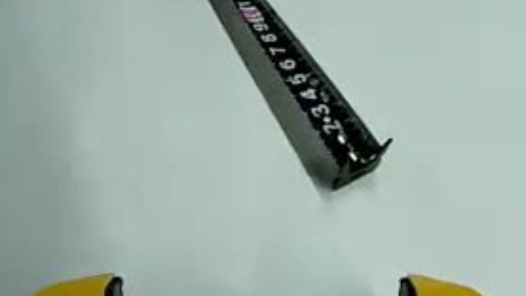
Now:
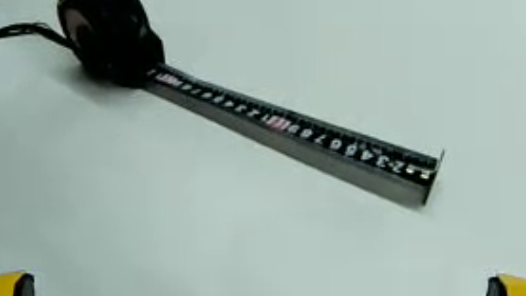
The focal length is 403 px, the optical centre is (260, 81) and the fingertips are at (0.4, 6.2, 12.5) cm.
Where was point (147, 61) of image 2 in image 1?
out of view
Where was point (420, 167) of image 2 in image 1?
[353, 143]
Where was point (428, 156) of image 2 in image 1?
[372, 137]
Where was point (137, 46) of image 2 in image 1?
out of view
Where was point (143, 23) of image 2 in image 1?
out of view
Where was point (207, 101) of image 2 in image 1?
out of view
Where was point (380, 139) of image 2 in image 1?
[337, 88]
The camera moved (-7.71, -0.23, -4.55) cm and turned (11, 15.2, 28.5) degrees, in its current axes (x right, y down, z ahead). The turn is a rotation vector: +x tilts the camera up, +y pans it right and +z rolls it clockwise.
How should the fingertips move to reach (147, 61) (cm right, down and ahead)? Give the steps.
In image 1: out of view, so can't triangulate
Depth ≈ 30.7 cm
Right of the camera ≈ -8.9 cm
Down from the camera ≈ -1.6 cm
From the fingertips = (right, down, depth) - fingertips = (-8.9, -1.6, 30.7) - (0.4, 6.2, 12.5) = (-9.3, -7.8, 18.2) cm
If I closed now, would that point be between the fingertips? no
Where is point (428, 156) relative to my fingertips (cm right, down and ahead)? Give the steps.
In image 1: (372, 137)
Lens distortion: too large to triangulate
Depth ≈ 21.4 cm
Right of the camera ≈ 9.6 cm
Down from the camera ≈ 4.3 cm
From the fingertips = (right, down, depth) - fingertips = (9.6, 4.3, 21.4) - (0.4, 6.2, 12.5) = (9.2, -1.9, 8.9) cm
If I closed now, would that point be between the fingertips? no
